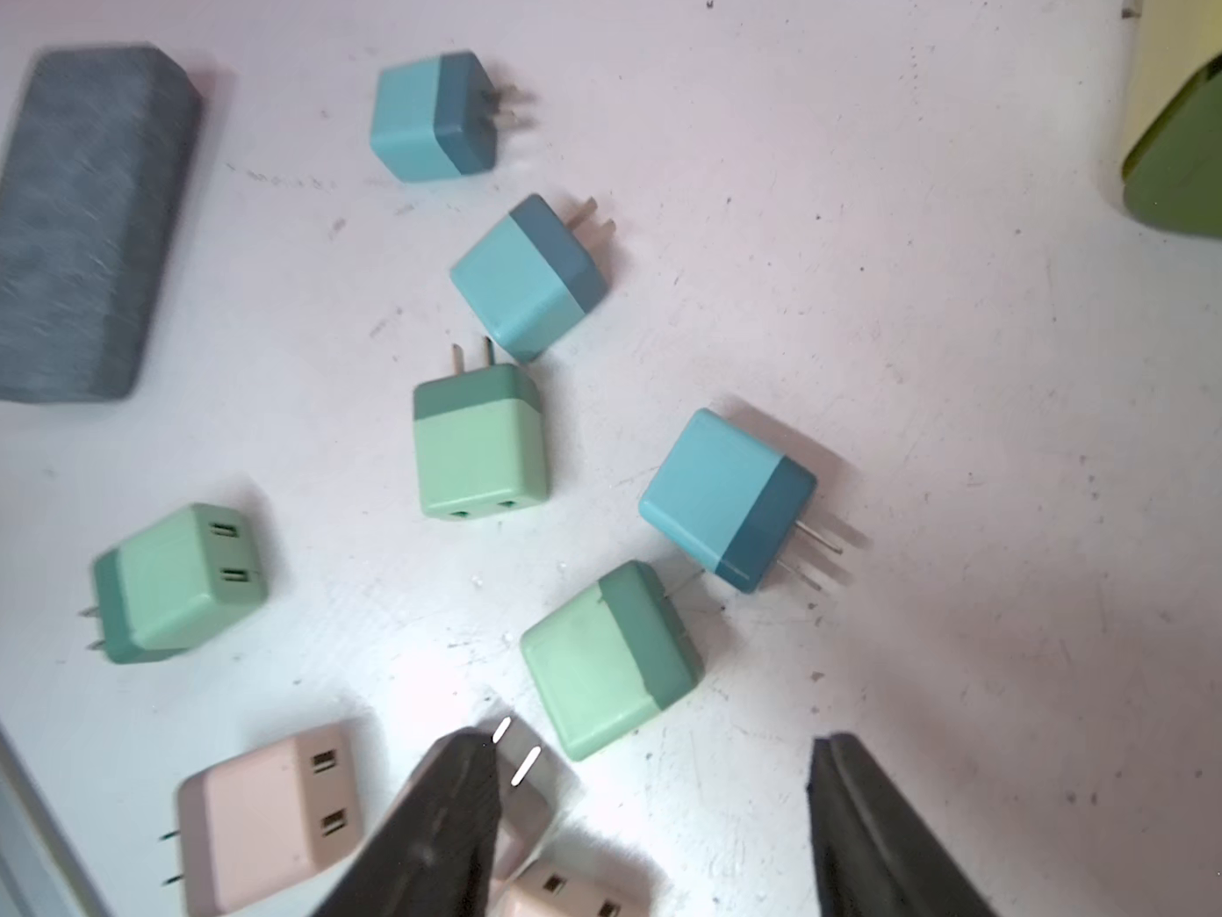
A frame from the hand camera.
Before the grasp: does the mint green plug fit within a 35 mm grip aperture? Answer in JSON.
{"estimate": false}

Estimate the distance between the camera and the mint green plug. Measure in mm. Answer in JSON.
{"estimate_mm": 176}

